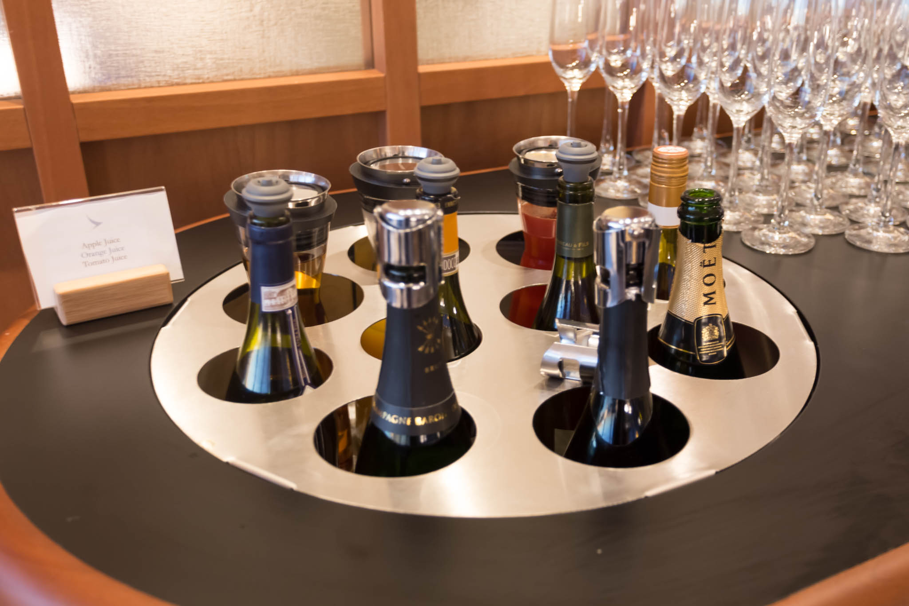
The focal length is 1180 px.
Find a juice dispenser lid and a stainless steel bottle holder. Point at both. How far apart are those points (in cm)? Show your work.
Juice dispenser lid: at (299, 202), depth ≈ 97.6 cm
Stainless steel bottle holder: at (478, 391), depth ≈ 90.3 cm
Gap in the image plane ≈ 21.0 cm
Depth gap = 97.6 - 90.3 = 7.3 cm
Total distance = √(gap in the image plane² + depth gap²) = √(21.0² + 7.3²) = 22.2 cm
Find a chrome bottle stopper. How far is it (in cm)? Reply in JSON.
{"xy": [409, 250], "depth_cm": 74.3}
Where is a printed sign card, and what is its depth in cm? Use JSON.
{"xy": [96, 238], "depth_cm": 102.3}
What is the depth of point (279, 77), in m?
1.510
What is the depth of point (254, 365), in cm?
89.8
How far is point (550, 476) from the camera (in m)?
0.809
